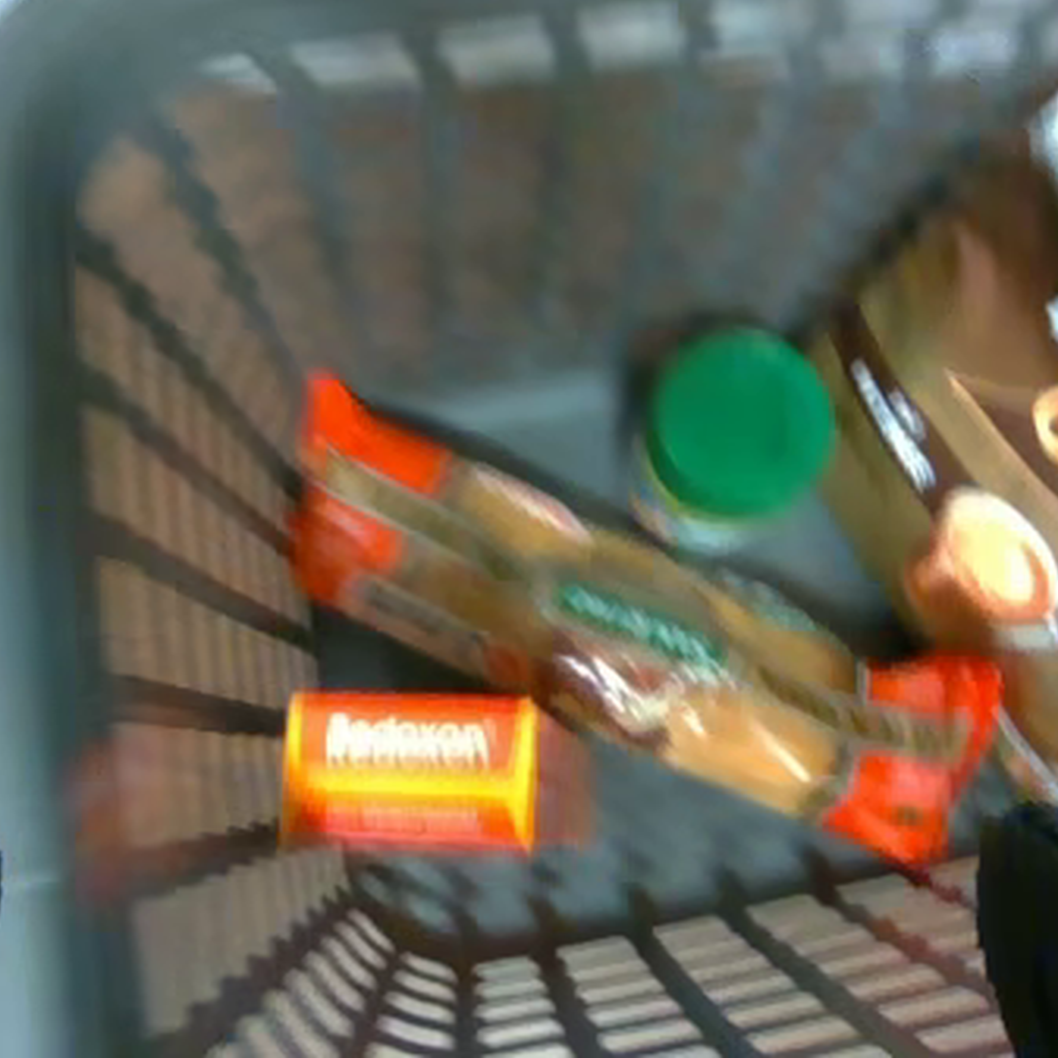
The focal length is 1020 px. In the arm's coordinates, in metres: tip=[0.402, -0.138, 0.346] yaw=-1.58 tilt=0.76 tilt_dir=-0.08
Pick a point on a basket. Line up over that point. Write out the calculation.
Basket: pixel (397, 158)
Where the gripper would land: (428, 824)
Error right in the image ~ -0.016 m
Error up in the image ~ 0.182 m
Image right, in the arm's axes = (cos(yaw), sin(yaw)) = (cos(-1.58), sin(-1.58)) = (-0.009, -1.000)
Image up, in the arm's axes = (-sin(yaw), cos(yaw)) = (1.000, -0.009)
Move = error right * image right + error up * image up = -0.016 * (-0.009, -1.000) + 0.182 * (1.000, -0.009) = (0.182, 0.014) m
New position = tip + move = (0.402, -0.138) + (0.182, 0.014) = (0.584, -0.124) m
Length of the move = sqrt(0.182**2 + 0.014**2) = 0.183 m
Lined up before moving (within 0.02 m)? 0.183 >= 0.02, so no
